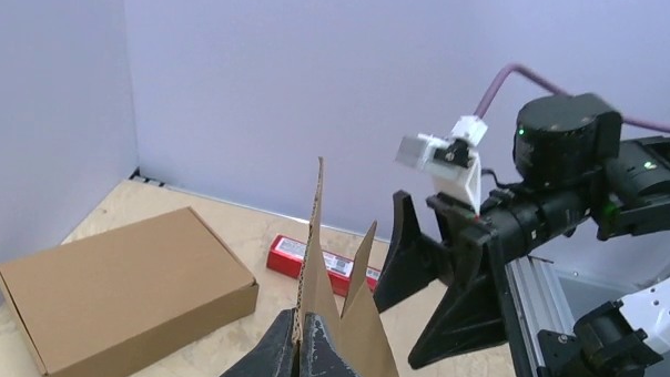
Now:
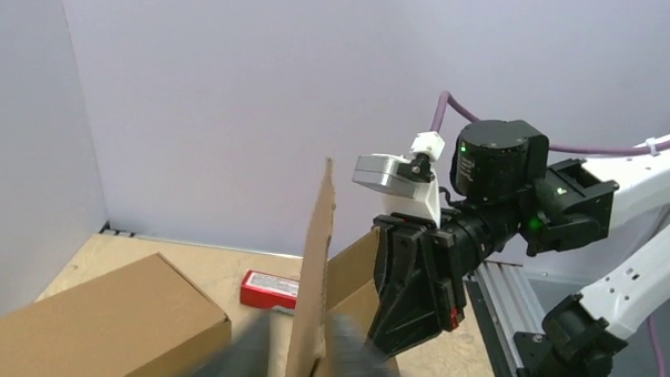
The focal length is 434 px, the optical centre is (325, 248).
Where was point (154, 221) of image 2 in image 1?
[185, 173]
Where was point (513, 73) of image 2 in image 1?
[582, 60]
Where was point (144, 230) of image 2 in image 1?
[174, 180]
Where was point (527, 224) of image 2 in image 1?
moved
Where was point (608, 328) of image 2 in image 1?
[646, 341]
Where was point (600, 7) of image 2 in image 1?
out of view
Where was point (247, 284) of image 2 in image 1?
[276, 249]
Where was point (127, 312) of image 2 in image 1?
[156, 264]
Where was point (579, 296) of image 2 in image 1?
[619, 304]
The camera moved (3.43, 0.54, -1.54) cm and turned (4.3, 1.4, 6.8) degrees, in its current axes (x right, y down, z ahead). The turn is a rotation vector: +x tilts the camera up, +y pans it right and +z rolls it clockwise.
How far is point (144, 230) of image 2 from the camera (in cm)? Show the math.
Same point in image 1: (174, 180)
Lens distortion: small
With the camera's turn undone = (174, 180) rotated by (-4.3, -1.4, -6.8) degrees = (158, 231)
Disparity in x = 158 − 144 = 14 px
Pixels from centre = 158 − 325 = -167 px
Depth = (focal length × move right − pixels from centre × move ahead) ÷ disparity = (434 × 3.43 − (-167) × (-1.54)) ÷ 14 = (1488.62 − 257.18) ÷ 14 = 1231.44 ÷ 14 = 88.0 cm
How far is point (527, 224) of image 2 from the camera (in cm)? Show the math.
Same point in image 1: it moved, so can't triangulate
Depth ≈ 40.1 cm
